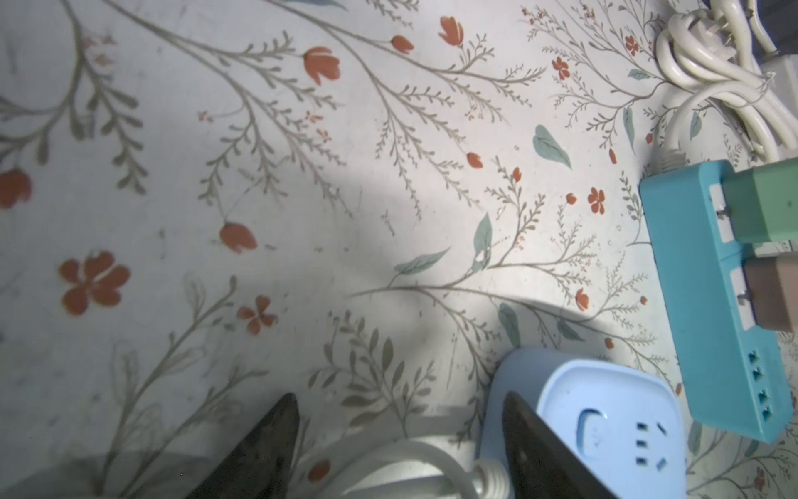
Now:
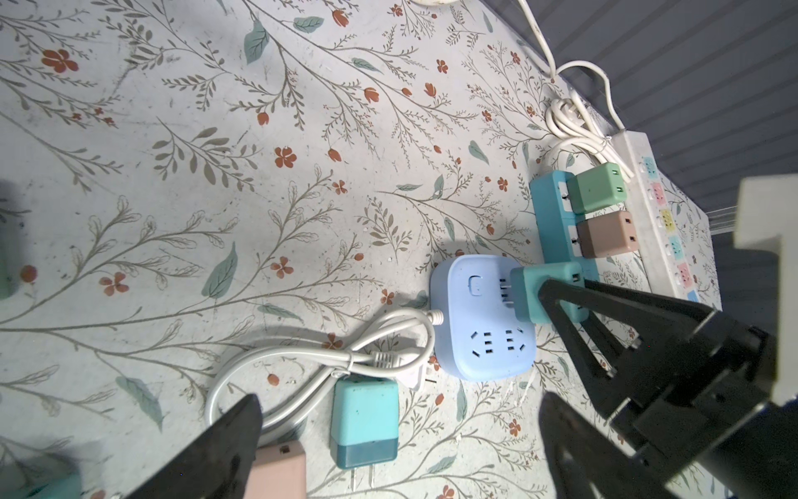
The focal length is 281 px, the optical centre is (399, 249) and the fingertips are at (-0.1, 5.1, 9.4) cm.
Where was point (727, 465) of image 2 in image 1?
out of view
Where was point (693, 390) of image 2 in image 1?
out of view
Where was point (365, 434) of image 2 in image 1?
out of view
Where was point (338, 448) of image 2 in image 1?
out of view
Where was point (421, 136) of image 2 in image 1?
[439, 139]
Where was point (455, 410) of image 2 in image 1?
out of view
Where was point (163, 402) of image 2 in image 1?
out of view
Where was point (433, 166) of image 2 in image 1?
[469, 199]
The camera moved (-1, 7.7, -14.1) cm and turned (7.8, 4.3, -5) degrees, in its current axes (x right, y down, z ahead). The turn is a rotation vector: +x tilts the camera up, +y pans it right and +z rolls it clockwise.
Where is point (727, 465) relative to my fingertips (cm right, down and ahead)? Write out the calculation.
Same point in image 1: out of view, so can't triangulate
Depth by eye: about 12.9 cm
Right of the camera: about 15.2 cm
Down from the camera: about 9.3 cm
Offset = (right, down, depth) - fingertips = (15.2, 9.3, 12.9) - (-0.1, 5.1, 9.4) = (15.3, 4.2, 3.5) cm
Between the fingers? no
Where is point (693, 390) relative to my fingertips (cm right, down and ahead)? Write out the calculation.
Same point in image 1: out of view, so can't triangulate
Depth by eye: about 13.7 cm
Right of the camera: about 14.4 cm
Down from the camera: about 6.4 cm
Offset = (right, down, depth) - fingertips = (14.4, 6.4, 13.7) - (-0.1, 5.1, 9.4) = (14.5, 1.3, 4.3) cm
Between the fingers? no
